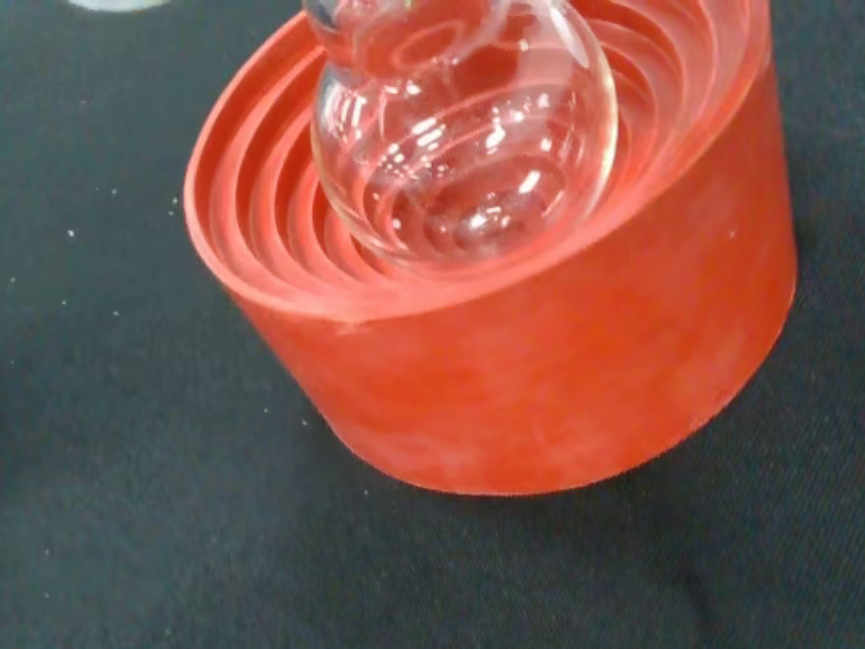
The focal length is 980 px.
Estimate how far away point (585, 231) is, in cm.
12.5
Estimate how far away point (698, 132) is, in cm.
12.7
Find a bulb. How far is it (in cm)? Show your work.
Pixel: (464, 119)
Endpoints: (313, 134), (616, 134)
Span in the image = 616 - 313 = 303 px
Actual span ≈ 4.8 cm
Depth = focal length × actual span / span in the image = 980 × 4.8 / 303 = 15.5 cm
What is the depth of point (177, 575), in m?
0.183
